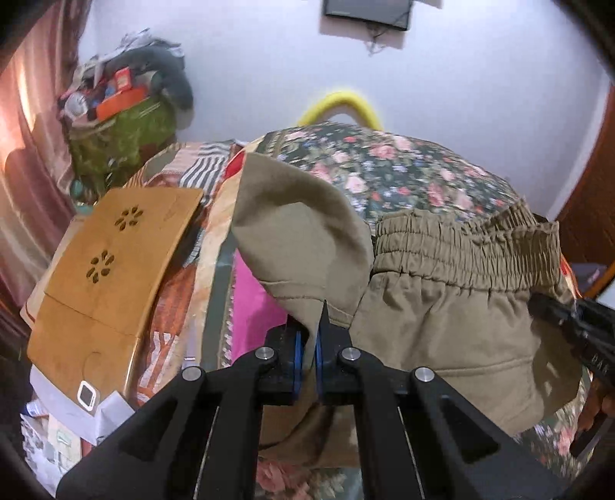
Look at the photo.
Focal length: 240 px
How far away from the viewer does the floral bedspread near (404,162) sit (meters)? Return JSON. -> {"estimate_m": 0.480}
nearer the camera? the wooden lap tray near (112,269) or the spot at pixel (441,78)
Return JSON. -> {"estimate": "wooden lap tray near (112,269)"}
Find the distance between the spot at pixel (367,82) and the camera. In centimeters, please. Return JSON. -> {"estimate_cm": 96.2}
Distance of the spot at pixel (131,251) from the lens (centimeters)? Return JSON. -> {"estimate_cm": 36.2}
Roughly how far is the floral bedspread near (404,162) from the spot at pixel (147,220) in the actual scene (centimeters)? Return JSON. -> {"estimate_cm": 58.0}
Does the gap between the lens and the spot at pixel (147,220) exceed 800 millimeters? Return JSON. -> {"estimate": false}
